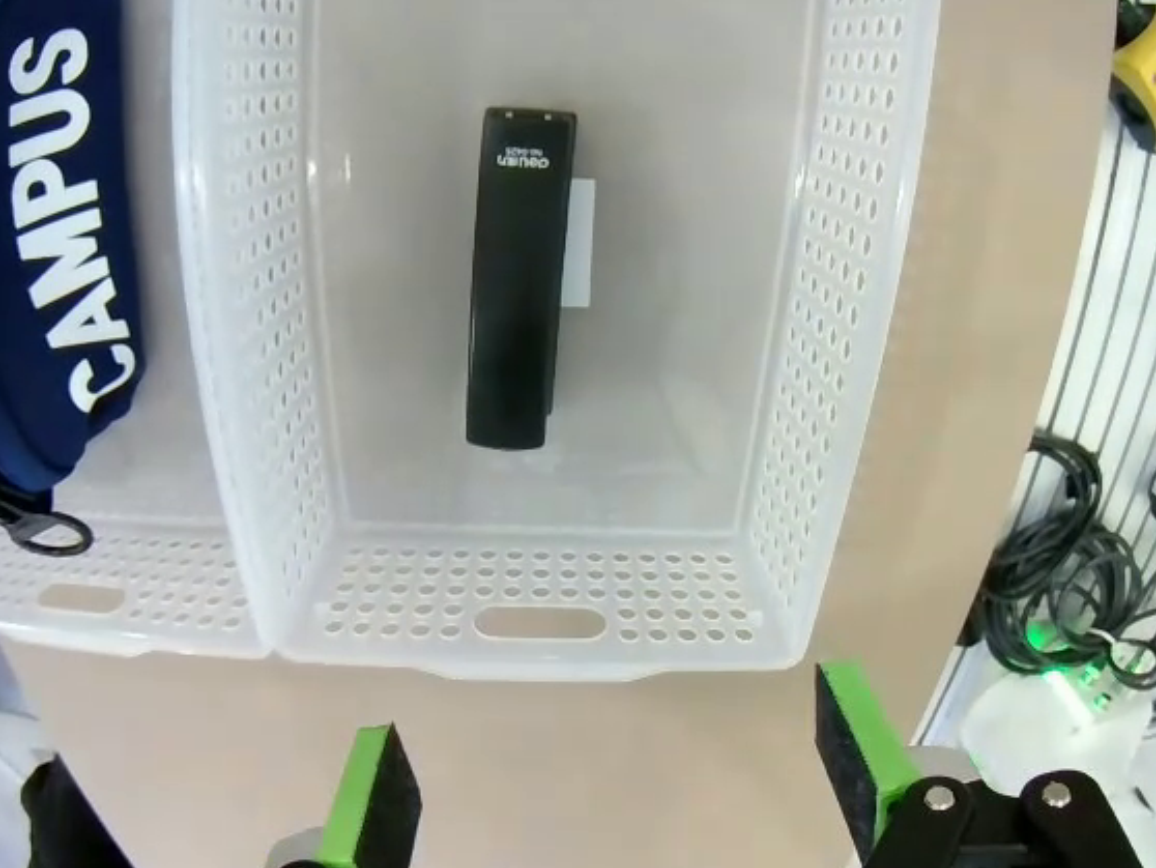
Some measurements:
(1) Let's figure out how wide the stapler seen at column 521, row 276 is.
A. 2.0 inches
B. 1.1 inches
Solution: B
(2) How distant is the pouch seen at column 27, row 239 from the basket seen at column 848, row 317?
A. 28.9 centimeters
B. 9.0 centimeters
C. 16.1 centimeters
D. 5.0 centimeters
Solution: A
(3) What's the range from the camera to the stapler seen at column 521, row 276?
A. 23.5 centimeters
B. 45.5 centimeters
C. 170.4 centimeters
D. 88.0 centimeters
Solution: A
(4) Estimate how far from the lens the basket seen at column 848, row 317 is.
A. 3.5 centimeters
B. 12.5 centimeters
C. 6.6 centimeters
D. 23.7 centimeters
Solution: D
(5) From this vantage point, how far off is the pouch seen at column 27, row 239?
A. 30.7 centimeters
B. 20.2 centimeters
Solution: B
